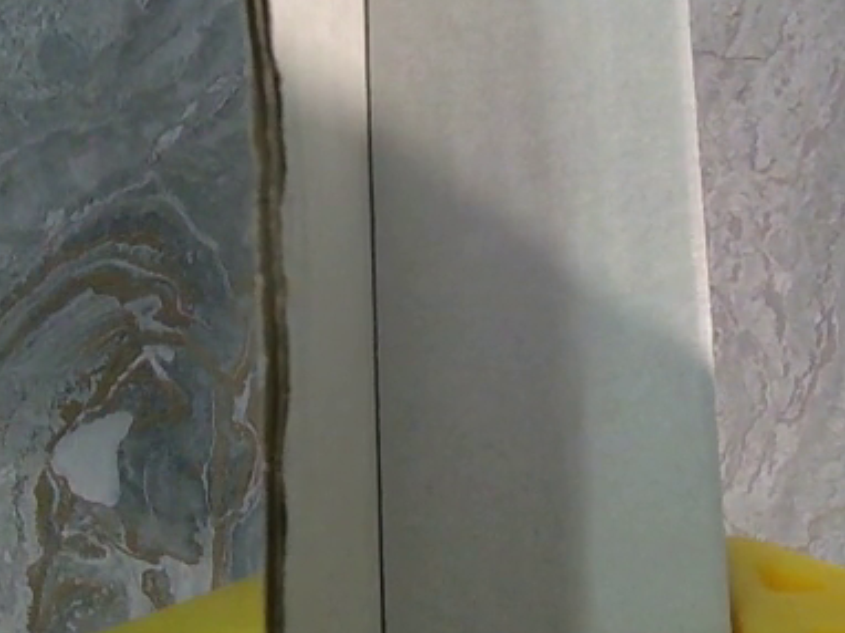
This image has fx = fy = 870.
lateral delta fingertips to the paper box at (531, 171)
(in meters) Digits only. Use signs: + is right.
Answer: -0.002
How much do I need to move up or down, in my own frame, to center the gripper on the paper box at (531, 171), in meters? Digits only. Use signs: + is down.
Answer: -0.048
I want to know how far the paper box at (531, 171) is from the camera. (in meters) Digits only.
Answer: 0.071
